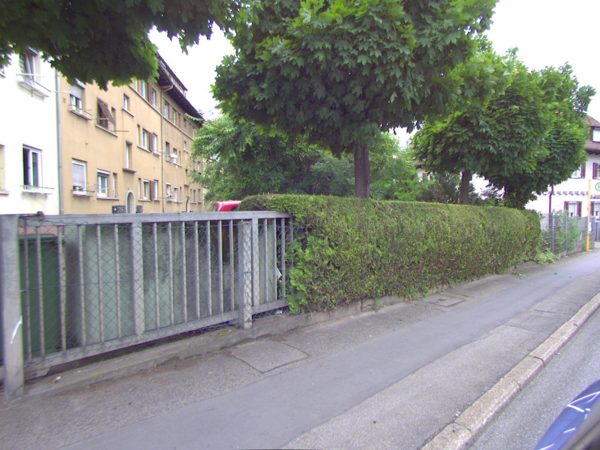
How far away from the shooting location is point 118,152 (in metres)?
17.7

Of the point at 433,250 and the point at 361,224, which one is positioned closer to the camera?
the point at 361,224

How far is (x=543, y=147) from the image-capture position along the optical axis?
880cm

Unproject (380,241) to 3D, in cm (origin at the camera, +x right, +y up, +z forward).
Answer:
(114, -23, 539)

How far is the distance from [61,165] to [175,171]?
1701 centimetres

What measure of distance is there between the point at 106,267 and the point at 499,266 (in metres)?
9.13

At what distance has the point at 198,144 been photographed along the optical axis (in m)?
13.5

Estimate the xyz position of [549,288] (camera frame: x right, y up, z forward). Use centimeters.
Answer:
(503, -124, 779)

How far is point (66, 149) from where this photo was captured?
12846 mm

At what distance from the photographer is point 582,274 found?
9.92m

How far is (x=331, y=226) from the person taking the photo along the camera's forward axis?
4.67m

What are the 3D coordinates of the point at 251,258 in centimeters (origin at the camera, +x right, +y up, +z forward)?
(-52, -35, 396)

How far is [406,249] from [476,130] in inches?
146

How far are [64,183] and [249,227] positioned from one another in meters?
11.8

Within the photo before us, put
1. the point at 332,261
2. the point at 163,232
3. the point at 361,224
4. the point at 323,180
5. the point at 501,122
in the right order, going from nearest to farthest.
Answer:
the point at 163,232, the point at 332,261, the point at 361,224, the point at 501,122, the point at 323,180

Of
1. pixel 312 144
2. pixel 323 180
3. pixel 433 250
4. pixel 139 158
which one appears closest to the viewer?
pixel 312 144

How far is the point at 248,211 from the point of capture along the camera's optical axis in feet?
13.2

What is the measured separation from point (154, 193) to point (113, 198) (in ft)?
26.2

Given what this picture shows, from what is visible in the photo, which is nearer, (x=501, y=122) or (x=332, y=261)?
(x=332, y=261)

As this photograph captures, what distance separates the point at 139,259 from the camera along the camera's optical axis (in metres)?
3.16

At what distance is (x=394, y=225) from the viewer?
5.68 metres

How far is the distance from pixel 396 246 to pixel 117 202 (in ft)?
51.5

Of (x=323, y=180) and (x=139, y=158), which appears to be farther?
(x=139, y=158)
